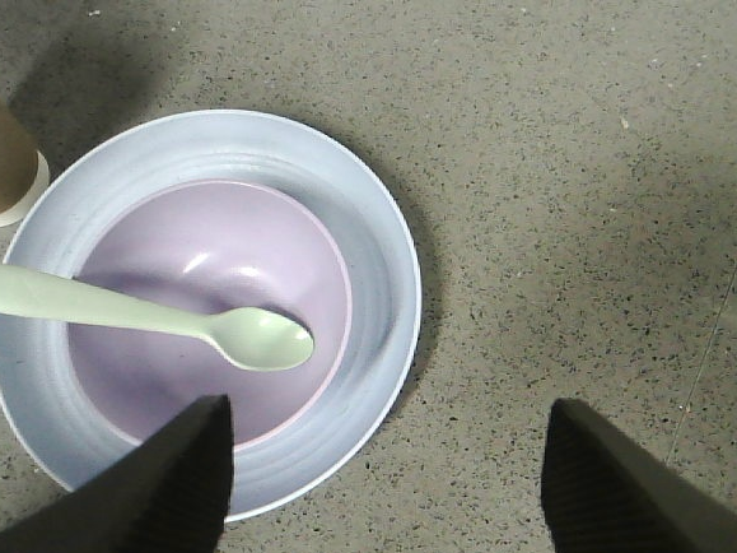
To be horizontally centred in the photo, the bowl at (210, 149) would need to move right.
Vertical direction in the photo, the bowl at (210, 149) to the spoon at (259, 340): down.
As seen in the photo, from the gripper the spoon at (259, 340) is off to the left.
